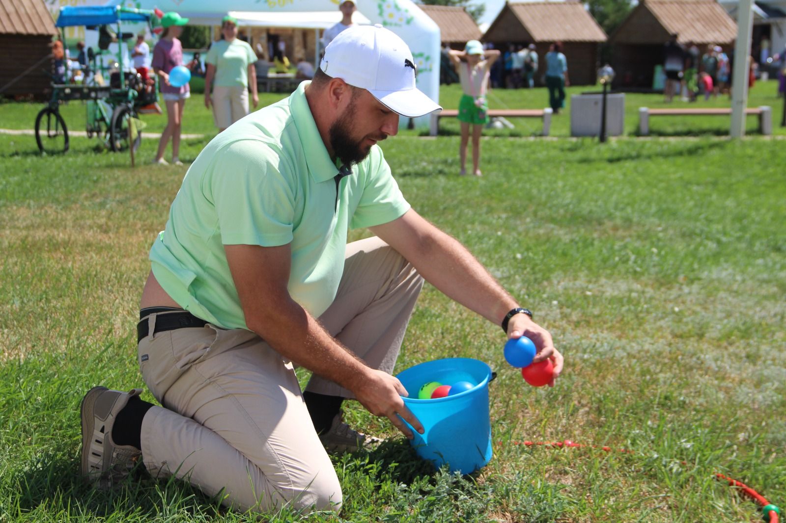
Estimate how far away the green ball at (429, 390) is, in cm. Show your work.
Endpoints: (435, 381), (420, 399)
Actual size ~ 8.7 cm
Size in pixels = sqrt((435 - 420)**2 + (399 - 381)**2) = 23 px
Focal length ~ 810 px
Depth = focal length * actual size / size in pixels = 810 * 8.7 / 23 = 306.4 cm
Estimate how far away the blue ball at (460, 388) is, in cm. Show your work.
Endpoints: (448, 393), (474, 384)
Actual size ~ 10.2 cm
Size in pixels = sqrt((474 - 448)**2 + (393 - 384)**2) = 28 px
Depth = focal length * actual size / size in pixels = 810 * 10.2 / 28 = 295.1 cm
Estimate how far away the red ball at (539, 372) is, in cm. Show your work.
Endpoints: (522, 377), (554, 367)
Actual size ~ 11.3 cm
Size in pixels = sqrt((554 - 522)**2 + (377 - 367)**2) = 34 px
Depth = focal length * actual size / size in pixels = 810 * 11.3 / 34 = 269.2 cm
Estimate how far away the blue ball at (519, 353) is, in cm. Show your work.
Endpoints: (503, 351), (536, 351)
Actual size ~ 11.1 cm
Size in pixels = 536 - 503 = 33 px
Depth = focal length * actual size / size in pixels = 810 * 11.1 / 33 = 272.5 cm
